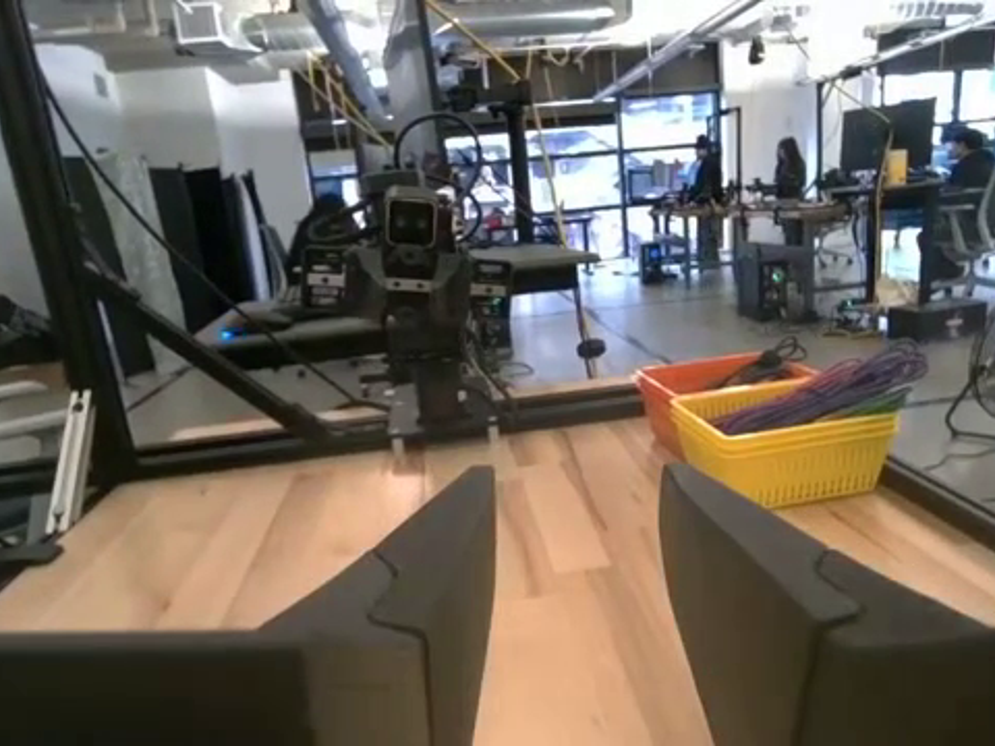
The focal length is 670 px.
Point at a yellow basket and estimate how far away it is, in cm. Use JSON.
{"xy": [811, 463], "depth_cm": 52.4}
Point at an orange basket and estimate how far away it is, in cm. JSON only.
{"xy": [693, 371], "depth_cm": 72.2}
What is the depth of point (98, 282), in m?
0.675
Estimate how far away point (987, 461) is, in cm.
250.7
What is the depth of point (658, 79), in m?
4.930
